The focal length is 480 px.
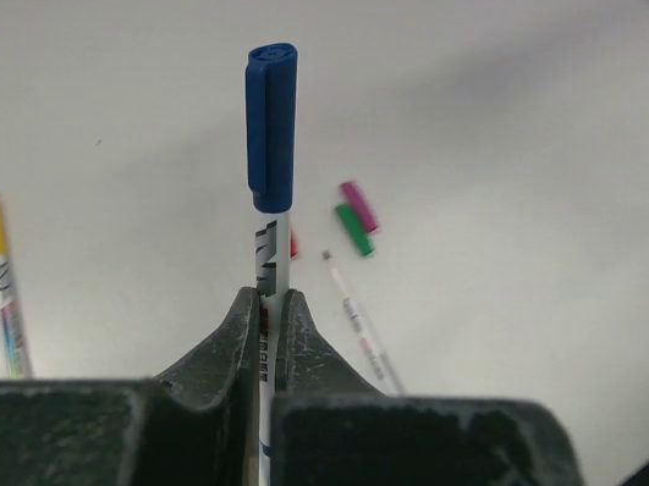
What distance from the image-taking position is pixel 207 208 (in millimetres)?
342

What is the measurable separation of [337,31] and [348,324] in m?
0.270

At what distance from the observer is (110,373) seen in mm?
285

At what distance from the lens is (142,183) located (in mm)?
336

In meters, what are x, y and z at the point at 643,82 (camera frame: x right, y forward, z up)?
(0.334, 0.517, 0.169)

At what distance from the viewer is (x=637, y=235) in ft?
1.427

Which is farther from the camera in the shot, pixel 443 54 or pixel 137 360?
pixel 443 54

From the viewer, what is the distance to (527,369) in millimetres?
358

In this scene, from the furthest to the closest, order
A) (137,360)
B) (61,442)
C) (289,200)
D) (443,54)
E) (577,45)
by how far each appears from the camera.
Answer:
(577,45) > (443,54) > (137,360) > (289,200) > (61,442)

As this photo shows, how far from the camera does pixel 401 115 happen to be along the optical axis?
1.373 feet

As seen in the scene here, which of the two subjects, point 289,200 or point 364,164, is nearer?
point 289,200

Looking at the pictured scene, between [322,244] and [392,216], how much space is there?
0.064 meters

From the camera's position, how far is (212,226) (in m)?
0.337

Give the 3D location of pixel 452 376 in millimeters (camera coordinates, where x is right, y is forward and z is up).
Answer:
(90, 341, -94)

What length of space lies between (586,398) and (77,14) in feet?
1.629

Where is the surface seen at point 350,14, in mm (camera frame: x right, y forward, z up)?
(24, 450, 215)

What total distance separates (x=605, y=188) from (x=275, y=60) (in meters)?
0.432

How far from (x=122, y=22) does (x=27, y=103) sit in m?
0.105

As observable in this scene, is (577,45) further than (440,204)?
Yes

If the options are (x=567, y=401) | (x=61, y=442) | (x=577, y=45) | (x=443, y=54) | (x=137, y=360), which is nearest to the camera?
(x=61, y=442)

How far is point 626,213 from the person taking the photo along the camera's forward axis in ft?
1.447

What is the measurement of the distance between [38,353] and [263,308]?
0.224m

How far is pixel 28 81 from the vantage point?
34.3cm
